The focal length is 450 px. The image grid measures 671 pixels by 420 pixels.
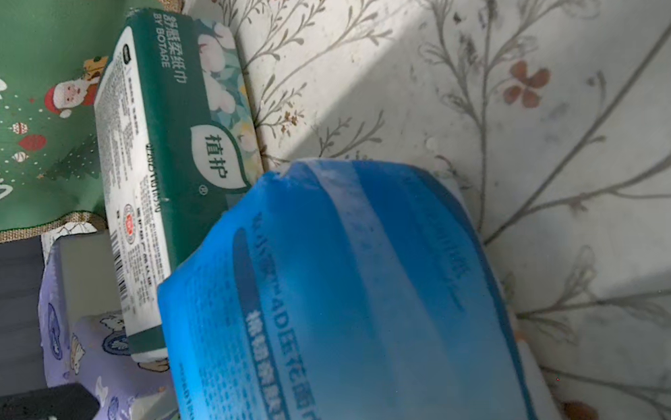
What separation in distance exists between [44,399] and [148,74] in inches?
4.97

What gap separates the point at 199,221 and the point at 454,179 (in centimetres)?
10.3

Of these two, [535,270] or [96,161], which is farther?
[96,161]

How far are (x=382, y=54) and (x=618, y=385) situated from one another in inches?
4.48

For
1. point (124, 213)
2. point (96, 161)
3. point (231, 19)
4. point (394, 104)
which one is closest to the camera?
point (394, 104)

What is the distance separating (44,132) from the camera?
31.1 centimetres

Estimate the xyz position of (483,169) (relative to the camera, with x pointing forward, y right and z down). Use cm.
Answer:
(13.4, 4.3, -1.1)

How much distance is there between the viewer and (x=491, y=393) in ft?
0.31

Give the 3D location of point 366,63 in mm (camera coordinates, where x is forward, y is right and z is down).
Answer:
(165, 11, -50)

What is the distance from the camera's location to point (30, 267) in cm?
82.9

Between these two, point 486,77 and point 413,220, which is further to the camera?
point 486,77

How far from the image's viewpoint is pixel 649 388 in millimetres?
107

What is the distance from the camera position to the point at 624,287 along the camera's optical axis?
0.11 m

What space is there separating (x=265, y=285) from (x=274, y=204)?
1.6 cm

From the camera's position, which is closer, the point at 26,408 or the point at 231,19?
the point at 26,408

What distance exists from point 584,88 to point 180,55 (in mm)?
161

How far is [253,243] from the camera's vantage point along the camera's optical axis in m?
0.10

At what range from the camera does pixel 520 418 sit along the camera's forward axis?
0.312 ft

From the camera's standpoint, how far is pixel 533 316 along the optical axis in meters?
0.13

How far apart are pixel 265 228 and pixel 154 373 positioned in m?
0.22

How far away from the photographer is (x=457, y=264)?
0.10m

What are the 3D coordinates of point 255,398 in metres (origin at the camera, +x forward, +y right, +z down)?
(0.096, -0.017, 0.037)

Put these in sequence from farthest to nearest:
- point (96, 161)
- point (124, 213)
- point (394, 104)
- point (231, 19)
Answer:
point (96, 161), point (231, 19), point (124, 213), point (394, 104)
